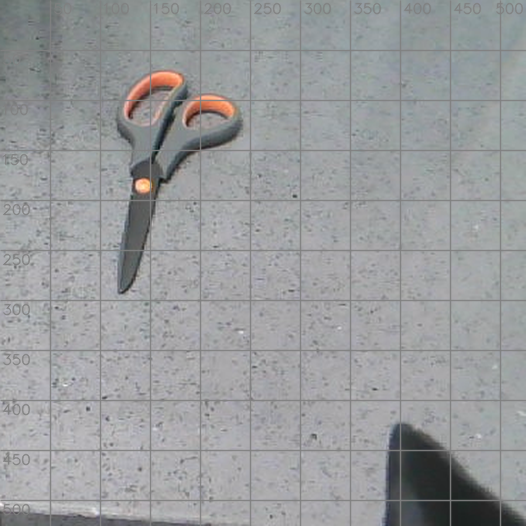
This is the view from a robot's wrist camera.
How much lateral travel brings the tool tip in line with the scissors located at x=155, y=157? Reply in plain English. Compared with the fingertips, the scissors located at x=155, y=157 sits off to the side by 2.2 centimetres to the left.
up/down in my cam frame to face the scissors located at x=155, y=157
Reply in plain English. For the jaws to point directly at the scissors located at x=155, y=157, the camera frame direction is up.
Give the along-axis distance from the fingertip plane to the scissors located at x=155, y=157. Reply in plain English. Only counting the approach direction, the scissors located at x=155, y=157 is forward of the fingertip plane by 33.3 centimetres.
